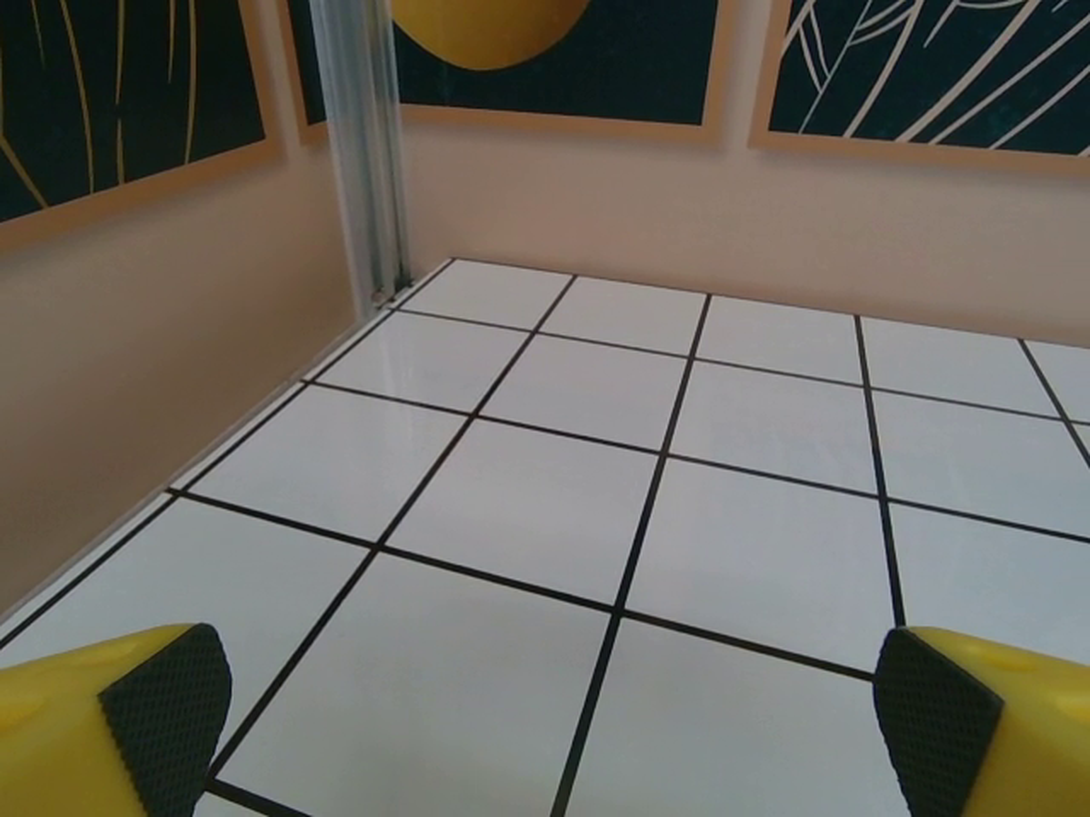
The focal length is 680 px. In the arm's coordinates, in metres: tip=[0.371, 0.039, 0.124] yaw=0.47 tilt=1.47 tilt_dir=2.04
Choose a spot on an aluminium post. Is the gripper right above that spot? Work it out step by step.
Aluminium post: pixel (367, 154)
Where the gripper would land: below the image
Offset right in the image ≈ -0.126 m
Offset up in the image ≈ 0.431 m
Image right, in the arm's axes = (cos(yaw), sin(yaw)) = (cos(0.47), sin(0.47)) = (0.892, 0.453)
Image up, in the arm's axes = (-sin(yaw), cos(yaw)) = (-0.453, 0.892)
Move = offset right × image right + offset up × image up = -0.126 × (0.892, 0.453) + 0.431 × (-0.453, 0.892) = (-0.308, 0.327) m
Goal = tip + move = (0.371, 0.039) + (-0.308, 0.327) = (0.063, 0.366) m
Length of the move = √((-0.308)² + 0.327²) = 0.449 m
Lined up (within 0.02 m)? 0.449 ≥ 0.02, so no
